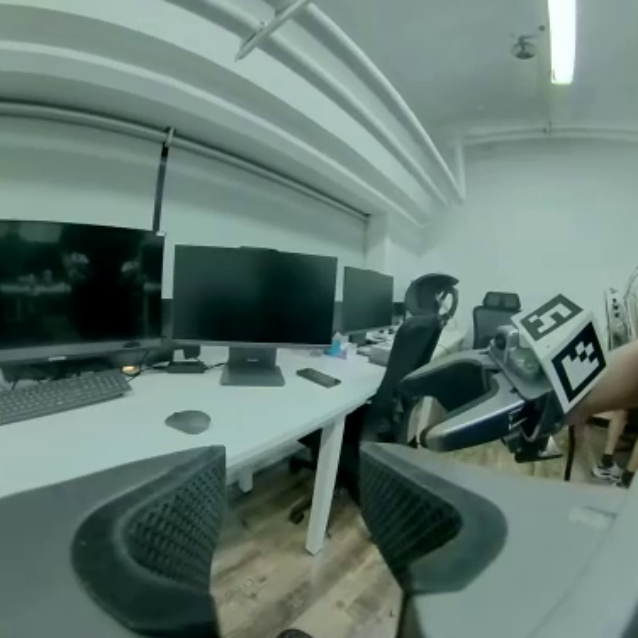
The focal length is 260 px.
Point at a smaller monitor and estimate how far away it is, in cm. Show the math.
Position in the image: (367, 291)
Edge pixels: (367, 270), (367, 330)
Size in pixels = 330 − 270 = 60 px
Real size ≈ 31.5 cm
Depth = focal length × real size / size in pixels = 260 × 31.5 / 60 = 136.5 cm
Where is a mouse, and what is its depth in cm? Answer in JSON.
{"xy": [189, 419], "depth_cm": 53.0}
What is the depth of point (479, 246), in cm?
238.2
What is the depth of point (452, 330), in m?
2.348
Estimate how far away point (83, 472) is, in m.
0.329
